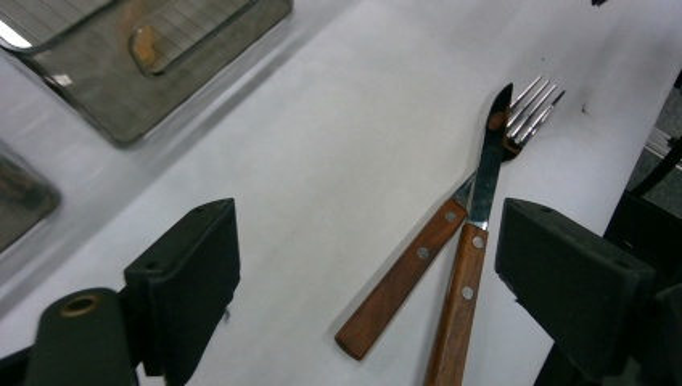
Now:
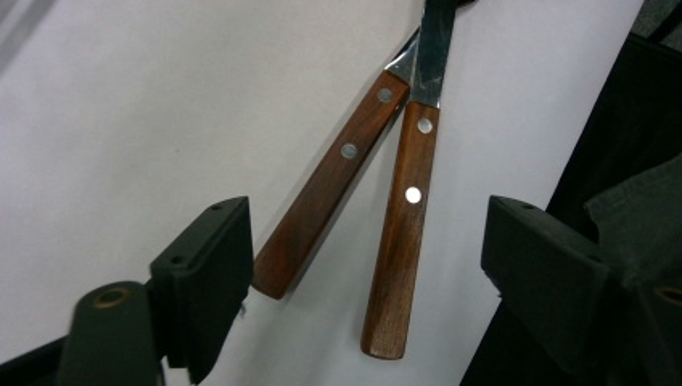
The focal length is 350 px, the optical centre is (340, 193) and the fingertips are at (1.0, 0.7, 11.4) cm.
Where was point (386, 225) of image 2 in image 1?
[445, 313]
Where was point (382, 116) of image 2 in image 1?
[447, 231]
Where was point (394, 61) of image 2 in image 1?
[457, 193]
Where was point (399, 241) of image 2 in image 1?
[455, 328]
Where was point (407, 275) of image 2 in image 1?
[460, 355]
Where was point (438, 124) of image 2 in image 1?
[487, 243]
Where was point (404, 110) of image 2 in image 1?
[461, 228]
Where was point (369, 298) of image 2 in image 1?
[427, 368]
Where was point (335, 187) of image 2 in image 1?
[411, 278]
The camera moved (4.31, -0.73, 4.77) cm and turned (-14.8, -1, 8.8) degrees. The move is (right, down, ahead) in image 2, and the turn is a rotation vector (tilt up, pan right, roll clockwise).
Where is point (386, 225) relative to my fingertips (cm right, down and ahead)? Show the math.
In image 1: (445, 313)
Lens distortion: small
Corrected for the turn = (445, 313) rotated by (14.8, 1, -8.8) degrees = (456, 202)
Parallax in x = 456 - 386 = 70 px
Pixels from centre = 456 - 340 = 116 px
Depth = (focal length · move right - pixels from centre · move ahead) / parallax = (350 · 4.31 - 116 · 4.77) / 70 = (1508.5 - 553.32) / 70 = 955.18 / 70 = 13.6 cm
Right of the camera = (x - centre x) · depth / focal length = (386 - 340) · 13.6 / 350 = 1.8 cm
Down from the camera = (y - centre y) · depth / focal length = (225 - 193) · 13.6 / 350 = 1.2 cm
Offset = (right, down, depth) - fingertips = (1.8, 1.2, 13.6) - (1.0, 0.7, 11.4) = (0.8, 0.5, 2.2) cm
Would closing now pinch that exact spot? no
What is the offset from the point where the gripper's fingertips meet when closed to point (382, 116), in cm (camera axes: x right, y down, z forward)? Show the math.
In image 1: (447, 231)
Lens distortion: small
Corrected for the turn = (447, 231) rotated by (14.8, 1, -8.8) degrees = (453, 123)
Parallax in x = 453 - 382 = 71 px
Pixels from centre = 453 - 340 = 113 px
Depth = (focal length · move right - pixels from centre · move ahead) / parallax = (350 · 4.31 - 113 · 4.77) / 71 = (1508.5 - 539.01) / 71 = 969.49 / 71 = 13.7 cm
Right of the camera = (x - centre x) · depth / focal length = (382 - 340) · 13.7 / 350 = 1.6 cm
Down from the camera = (y - centre y) · depth / focal length = (116 - 193) · 13.7 / 350 = -3.0 cm
Offset = (right, down, depth) - fingertips = (1.6, -3.0, 13.7) - (1.0, 0.7, 11.4) = (0.6, -3.7, 2.3) cm
Would closing now pinch that exact spot? no
